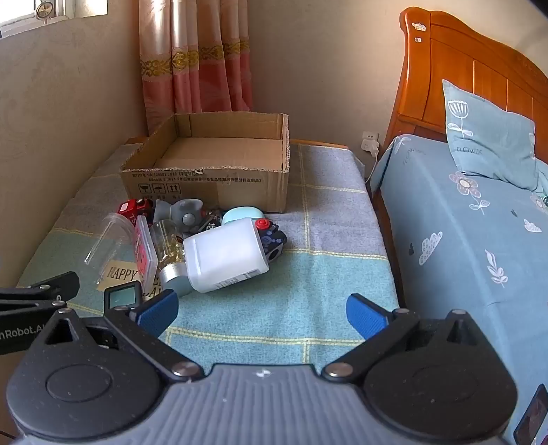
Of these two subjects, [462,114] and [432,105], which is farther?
[432,105]

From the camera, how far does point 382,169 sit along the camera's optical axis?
3.616 ft

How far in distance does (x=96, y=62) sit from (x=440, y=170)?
108.2cm

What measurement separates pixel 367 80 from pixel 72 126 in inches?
46.31

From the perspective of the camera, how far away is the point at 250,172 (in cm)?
34.3

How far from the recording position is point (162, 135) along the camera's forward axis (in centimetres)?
47.0

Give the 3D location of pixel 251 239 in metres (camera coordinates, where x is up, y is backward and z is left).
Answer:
(-0.018, -0.273, 0.024)

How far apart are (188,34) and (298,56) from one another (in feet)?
2.108

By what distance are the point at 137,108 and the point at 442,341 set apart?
0.793 meters

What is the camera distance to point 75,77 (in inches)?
13.66

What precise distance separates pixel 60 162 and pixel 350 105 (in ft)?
3.894

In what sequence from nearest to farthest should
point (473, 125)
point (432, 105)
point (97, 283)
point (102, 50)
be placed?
point (97, 283) → point (102, 50) → point (473, 125) → point (432, 105)

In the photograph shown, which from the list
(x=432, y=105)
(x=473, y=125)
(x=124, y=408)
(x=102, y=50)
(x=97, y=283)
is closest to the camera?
(x=124, y=408)

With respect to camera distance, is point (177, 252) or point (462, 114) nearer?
point (177, 252)

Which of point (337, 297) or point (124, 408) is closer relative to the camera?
point (124, 408)

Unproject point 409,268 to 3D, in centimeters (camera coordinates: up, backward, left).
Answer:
(-15.2, -79.3, -46.2)

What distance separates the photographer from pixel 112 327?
0.220 ft

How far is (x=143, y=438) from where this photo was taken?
1.18 inches

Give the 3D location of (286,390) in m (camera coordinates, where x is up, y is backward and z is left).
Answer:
(-0.037, -0.049, -0.003)

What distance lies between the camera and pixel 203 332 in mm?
253

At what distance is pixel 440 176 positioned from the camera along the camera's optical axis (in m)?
0.767

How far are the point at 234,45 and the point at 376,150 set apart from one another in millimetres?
840

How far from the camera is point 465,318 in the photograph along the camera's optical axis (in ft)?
0.237
